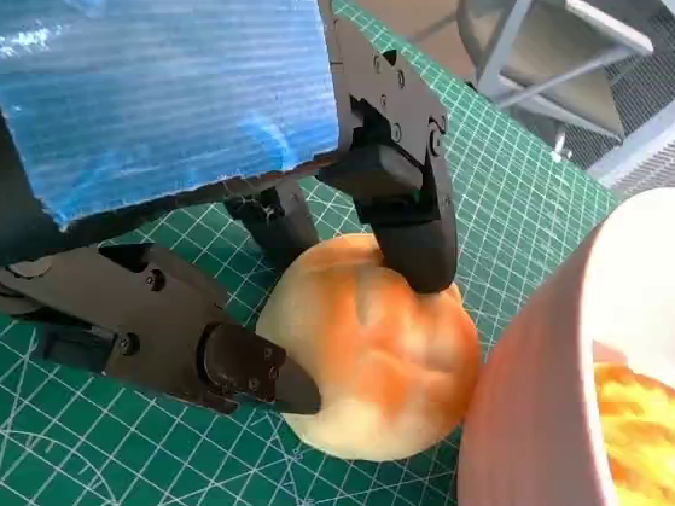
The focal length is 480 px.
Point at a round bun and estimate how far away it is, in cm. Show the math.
Location: (390, 353)
Opposite edges: (337, 238), (407, 456)
Size in pixels = sqrt((407 - 337)^2 + (456 - 238)^2) = 229 px
Actual size: about 7.3 cm
Distance from the camera = focal length * actual size / size in pixels = 480 * 7.3 / 229 = 15.3 cm
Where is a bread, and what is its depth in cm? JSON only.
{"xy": [647, 419], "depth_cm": 15.0}
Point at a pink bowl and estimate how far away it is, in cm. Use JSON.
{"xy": [537, 500], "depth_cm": 9.4}
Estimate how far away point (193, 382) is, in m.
0.10
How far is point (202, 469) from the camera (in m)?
0.15
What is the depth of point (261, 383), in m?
0.12
